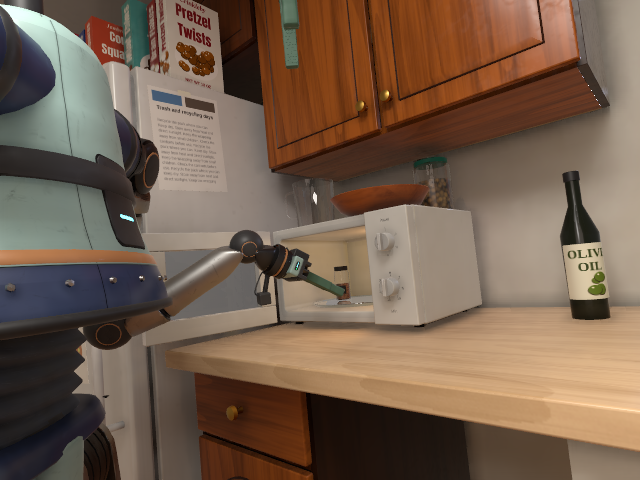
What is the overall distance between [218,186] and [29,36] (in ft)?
2.673

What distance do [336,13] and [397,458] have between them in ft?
3.540

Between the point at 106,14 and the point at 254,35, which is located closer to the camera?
the point at 254,35

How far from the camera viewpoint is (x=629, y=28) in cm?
91.1

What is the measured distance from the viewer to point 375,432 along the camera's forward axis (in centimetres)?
83.4

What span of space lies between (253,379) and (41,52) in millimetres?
548

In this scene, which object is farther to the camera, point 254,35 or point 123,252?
point 254,35

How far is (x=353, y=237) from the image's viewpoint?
129.4cm

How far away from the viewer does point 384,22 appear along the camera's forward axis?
956 millimetres

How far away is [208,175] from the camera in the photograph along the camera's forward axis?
117.4 centimetres

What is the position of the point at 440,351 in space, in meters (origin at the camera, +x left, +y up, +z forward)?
(-0.192, -0.178, 0.646)

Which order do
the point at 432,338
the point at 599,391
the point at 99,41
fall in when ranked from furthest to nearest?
the point at 99,41, the point at 432,338, the point at 599,391

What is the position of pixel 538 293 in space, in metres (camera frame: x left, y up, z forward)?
(-0.560, -0.137, 1.039)

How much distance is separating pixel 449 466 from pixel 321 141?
91.4 cm

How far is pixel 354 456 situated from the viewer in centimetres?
77.7

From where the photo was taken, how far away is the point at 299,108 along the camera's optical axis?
3.724ft

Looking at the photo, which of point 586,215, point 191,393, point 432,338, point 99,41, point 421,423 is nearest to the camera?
point 432,338

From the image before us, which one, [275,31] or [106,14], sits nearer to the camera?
[275,31]

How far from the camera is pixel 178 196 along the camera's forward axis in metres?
1.095

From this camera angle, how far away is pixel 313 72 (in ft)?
3.605

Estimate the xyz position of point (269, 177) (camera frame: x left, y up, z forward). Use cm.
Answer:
(16.9, 20.9, 135.3)

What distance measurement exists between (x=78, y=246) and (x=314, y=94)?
85.7 cm

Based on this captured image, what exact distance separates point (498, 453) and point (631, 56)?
1.037 m
